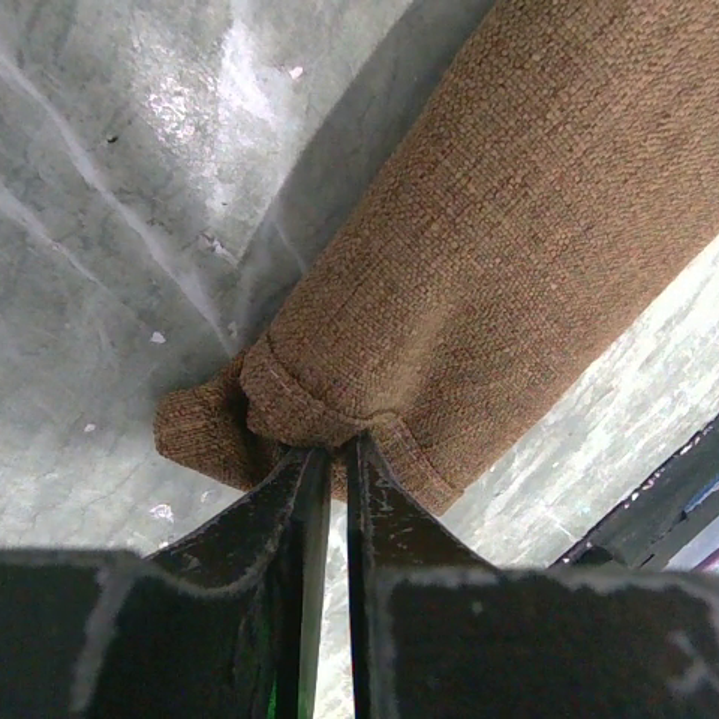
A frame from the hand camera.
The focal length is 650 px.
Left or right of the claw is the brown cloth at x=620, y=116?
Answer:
right
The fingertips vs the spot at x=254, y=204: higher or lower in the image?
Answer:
lower
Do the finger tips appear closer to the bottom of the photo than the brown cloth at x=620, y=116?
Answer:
yes
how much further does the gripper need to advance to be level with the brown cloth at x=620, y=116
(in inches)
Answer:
0.7
